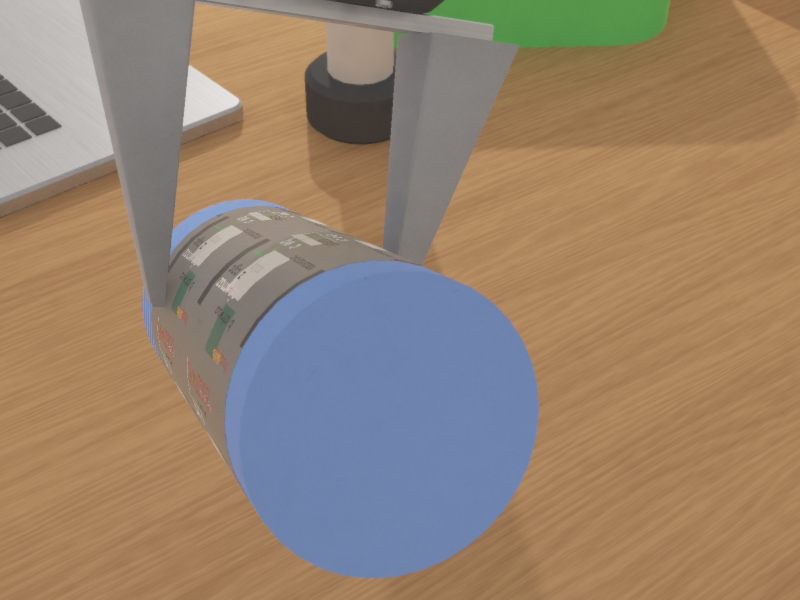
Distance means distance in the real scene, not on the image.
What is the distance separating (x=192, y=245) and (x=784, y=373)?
31.0cm

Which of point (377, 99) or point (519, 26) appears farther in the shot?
point (519, 26)

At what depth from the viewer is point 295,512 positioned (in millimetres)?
236

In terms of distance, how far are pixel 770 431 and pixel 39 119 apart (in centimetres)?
44.8

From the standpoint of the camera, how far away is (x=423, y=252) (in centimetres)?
34.5

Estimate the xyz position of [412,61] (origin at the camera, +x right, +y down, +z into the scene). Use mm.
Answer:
(4, -73, 339)

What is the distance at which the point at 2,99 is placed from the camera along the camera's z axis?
67.7 centimetres

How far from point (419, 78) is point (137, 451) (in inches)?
9.01

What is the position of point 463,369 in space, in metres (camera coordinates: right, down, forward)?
(0.014, 0.015, 0.244)

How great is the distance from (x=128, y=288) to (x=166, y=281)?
24.9 centimetres

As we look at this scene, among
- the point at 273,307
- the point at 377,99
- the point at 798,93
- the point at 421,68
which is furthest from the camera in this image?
the point at 798,93

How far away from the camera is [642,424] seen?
0.492 metres

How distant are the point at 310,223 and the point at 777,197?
398mm

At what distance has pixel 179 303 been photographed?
0.308 meters

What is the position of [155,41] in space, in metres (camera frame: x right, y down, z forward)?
(-0.066, -0.070, 0.299)

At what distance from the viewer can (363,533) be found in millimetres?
243

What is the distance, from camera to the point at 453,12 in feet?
2.439

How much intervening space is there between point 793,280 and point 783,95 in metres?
0.196

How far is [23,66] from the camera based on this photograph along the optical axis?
711mm

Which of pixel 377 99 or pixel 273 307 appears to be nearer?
pixel 273 307

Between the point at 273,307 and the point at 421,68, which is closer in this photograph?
the point at 273,307

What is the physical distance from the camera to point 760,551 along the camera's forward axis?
1.442ft

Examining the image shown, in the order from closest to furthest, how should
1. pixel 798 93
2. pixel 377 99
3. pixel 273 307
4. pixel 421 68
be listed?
pixel 273 307 → pixel 421 68 → pixel 377 99 → pixel 798 93
